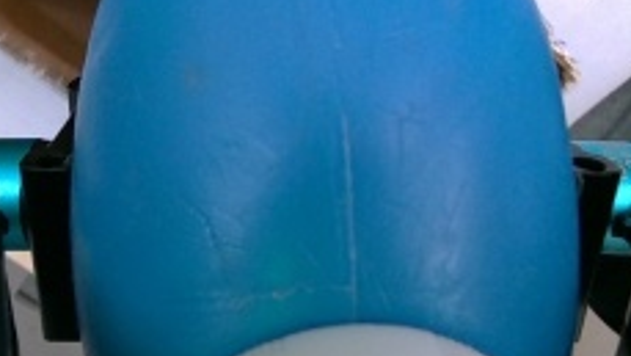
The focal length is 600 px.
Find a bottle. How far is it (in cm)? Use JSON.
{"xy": [323, 125], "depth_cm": 6.6}
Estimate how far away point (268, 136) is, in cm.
6.6
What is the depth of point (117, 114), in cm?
7.2
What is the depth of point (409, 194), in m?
0.064
